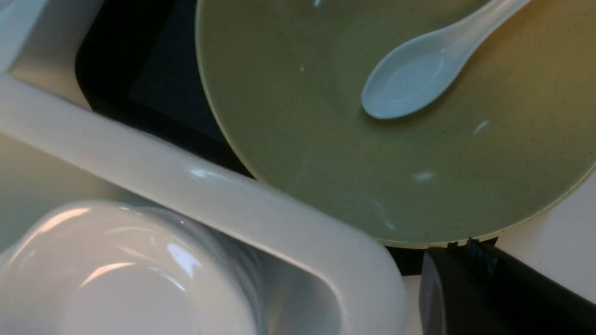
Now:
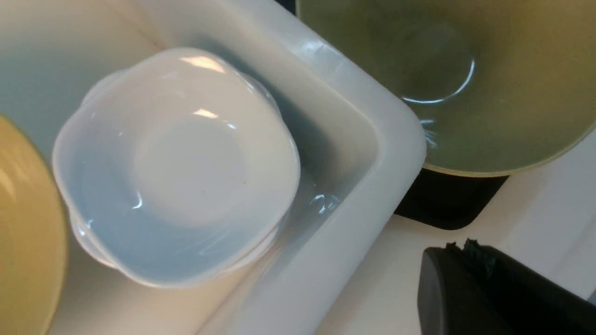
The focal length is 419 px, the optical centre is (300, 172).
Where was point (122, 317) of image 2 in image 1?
out of view
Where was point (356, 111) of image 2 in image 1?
[287, 262]
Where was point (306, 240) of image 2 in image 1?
out of view
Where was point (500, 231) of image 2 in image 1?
[524, 243]
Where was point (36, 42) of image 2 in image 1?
out of view
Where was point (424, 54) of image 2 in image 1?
[375, 57]
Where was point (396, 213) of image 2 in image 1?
[397, 261]
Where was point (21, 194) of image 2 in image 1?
out of view
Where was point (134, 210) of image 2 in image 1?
out of view
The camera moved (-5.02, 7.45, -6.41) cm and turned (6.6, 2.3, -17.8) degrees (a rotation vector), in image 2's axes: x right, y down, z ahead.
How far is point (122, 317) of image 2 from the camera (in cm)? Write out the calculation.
Same point in image 1: out of view, so can't triangulate
Depth by eye ≈ 33.3 cm
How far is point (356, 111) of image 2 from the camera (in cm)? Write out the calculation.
Same point in image 1: (287, 262)
Lens distortion: small
With the camera's turn undone = (287, 262) rotated by (-6.6, -2.3, 17.8) degrees = (234, 302)
Disparity in y = 302 - 111 = 191 px
Pixels from centre = 302 - 172 = 130 px
Depth = (focal length · move down - pixels from centre · move ahead) / disparity = (419 · 7.45 - 130 · (-6.41)) / 191 = (3121.55 - (-833.3)) / 191 = 3954.85 / 191 = 20.7 cm
